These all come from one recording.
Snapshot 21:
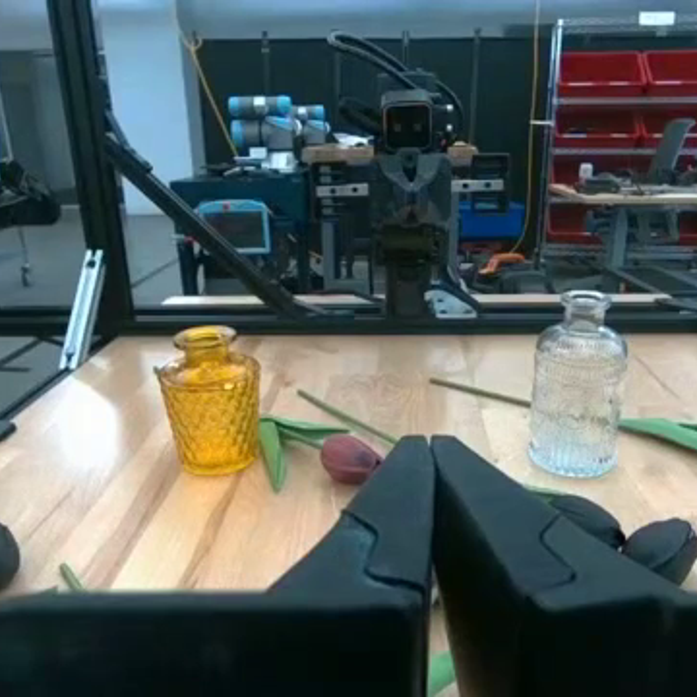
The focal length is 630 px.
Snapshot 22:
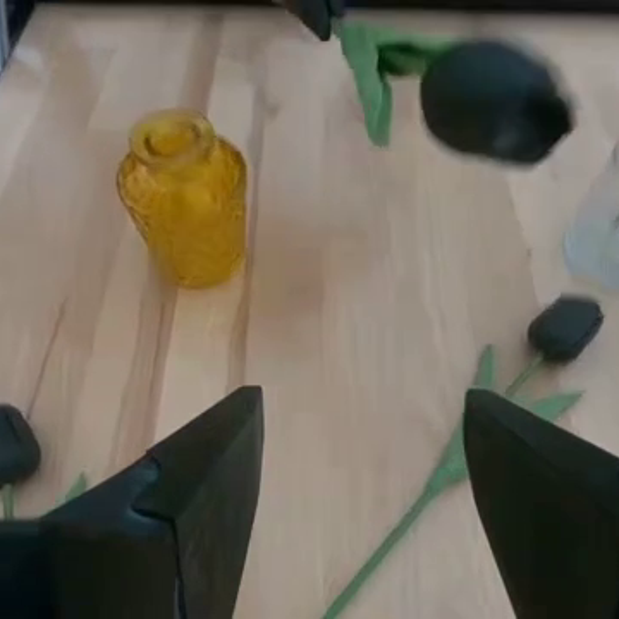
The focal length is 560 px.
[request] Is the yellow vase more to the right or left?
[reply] Left
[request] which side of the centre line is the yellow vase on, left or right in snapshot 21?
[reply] Left
